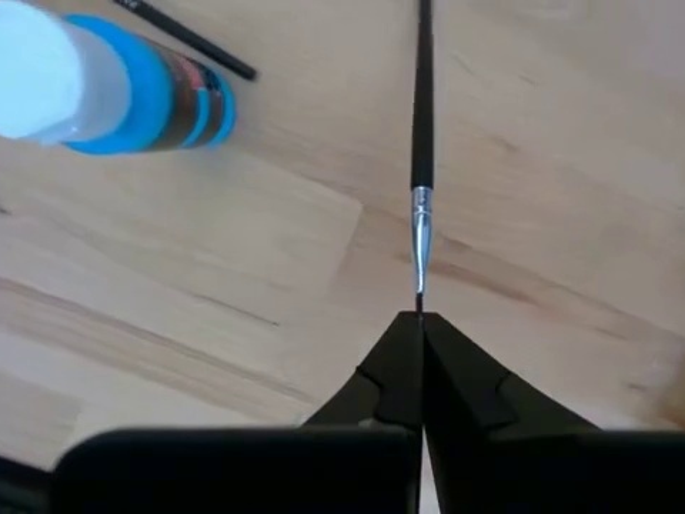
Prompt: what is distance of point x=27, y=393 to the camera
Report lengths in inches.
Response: 9.2 in, roughly.

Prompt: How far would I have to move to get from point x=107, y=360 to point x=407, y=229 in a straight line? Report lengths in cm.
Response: ~15.3 cm

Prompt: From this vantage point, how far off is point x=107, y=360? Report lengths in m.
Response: Estimated at 0.226 m.

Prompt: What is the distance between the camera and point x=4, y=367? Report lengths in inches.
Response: Approximately 9.1 in.

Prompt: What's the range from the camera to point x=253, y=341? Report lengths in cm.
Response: 22.0 cm from the camera.

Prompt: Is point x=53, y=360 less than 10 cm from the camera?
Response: nope

